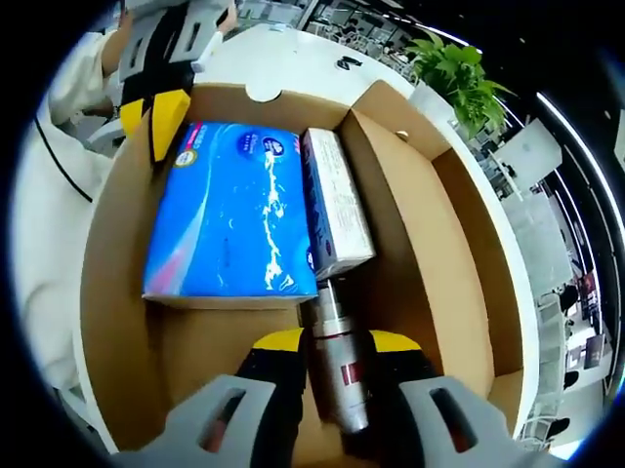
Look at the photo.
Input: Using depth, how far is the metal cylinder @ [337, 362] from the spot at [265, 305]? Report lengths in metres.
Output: Close to 0.060 metres.
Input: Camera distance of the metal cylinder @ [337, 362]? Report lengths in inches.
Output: The depth is 4.6 inches.
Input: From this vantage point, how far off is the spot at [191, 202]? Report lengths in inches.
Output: I'd estimate 3.7 inches.
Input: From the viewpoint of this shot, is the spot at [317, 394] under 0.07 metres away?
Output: No
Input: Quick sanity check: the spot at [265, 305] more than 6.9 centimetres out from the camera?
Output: Yes
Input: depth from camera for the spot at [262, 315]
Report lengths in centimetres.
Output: Estimated at 13.8 centimetres.
